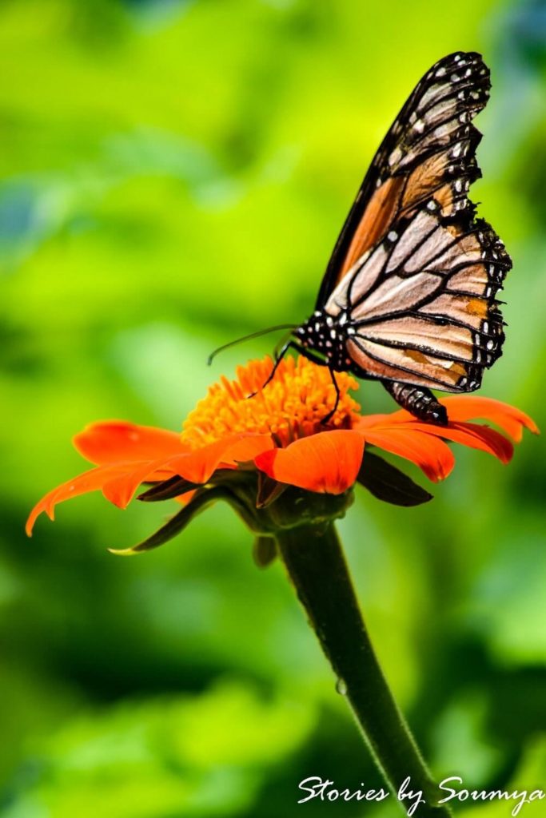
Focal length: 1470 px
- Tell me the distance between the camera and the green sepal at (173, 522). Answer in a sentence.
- The distance between the lens and the green sepal at (173, 522) is 18cm.
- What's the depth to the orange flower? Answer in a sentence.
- Seen from the camera, the orange flower lies at a depth of 19cm.
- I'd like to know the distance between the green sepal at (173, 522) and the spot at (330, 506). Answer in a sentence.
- In the real scene, the green sepal at (173, 522) and the spot at (330, 506) are separated by 2cm, point to point.
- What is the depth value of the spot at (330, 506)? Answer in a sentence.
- Relative to the camera, the spot at (330, 506) sits at a depth of 18cm.
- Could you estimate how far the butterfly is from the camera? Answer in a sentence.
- In this image, the depth of the butterfly is roughly 21cm.
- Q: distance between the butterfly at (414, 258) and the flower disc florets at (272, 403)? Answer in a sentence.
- The direct distance between the butterfly at (414, 258) and the flower disc florets at (272, 403) works out to 3cm.
